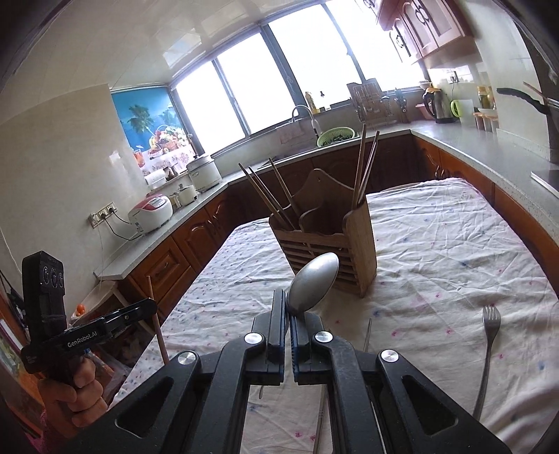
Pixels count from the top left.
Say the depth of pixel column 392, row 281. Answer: Roughly 306 mm from the viewpoint.
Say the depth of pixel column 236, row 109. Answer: Roughly 1978 mm from the viewpoint.
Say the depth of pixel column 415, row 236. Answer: Roughly 365 mm from the viewpoint.
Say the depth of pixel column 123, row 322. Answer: Roughly 153 mm from the viewpoint.
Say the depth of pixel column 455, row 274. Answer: Roughly 251 mm from the viewpoint.
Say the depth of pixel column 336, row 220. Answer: Roughly 326 mm from the viewpoint.
